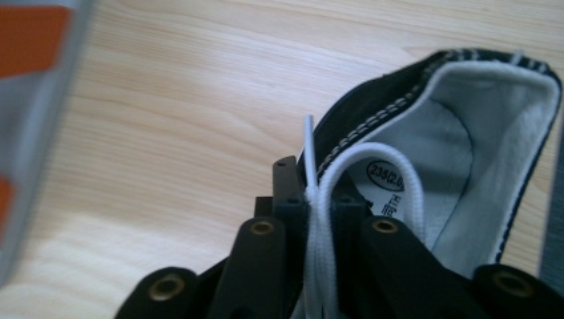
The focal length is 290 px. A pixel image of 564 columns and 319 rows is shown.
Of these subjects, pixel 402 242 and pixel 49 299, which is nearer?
pixel 402 242

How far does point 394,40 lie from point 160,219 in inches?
6.43

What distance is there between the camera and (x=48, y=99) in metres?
0.168

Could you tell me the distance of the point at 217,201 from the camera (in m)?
0.159

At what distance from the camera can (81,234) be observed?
167 millimetres

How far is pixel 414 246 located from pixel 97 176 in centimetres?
17.4

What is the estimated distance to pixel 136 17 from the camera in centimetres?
17.8

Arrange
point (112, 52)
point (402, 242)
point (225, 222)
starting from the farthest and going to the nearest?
1. point (112, 52)
2. point (225, 222)
3. point (402, 242)

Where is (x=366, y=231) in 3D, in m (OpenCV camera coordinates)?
(0.020, 0.017, 0.069)

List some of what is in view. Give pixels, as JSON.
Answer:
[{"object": "white lace", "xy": [319, 219]}]

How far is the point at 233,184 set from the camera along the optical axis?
0.159m

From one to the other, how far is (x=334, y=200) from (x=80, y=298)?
16.7 centimetres

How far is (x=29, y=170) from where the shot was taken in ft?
0.548

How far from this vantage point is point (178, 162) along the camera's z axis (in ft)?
0.539

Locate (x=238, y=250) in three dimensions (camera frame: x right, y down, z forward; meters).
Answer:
(-0.009, 0.020, 0.064)

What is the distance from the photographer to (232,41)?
16.8cm

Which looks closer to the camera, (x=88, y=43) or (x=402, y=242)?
(x=402, y=242)
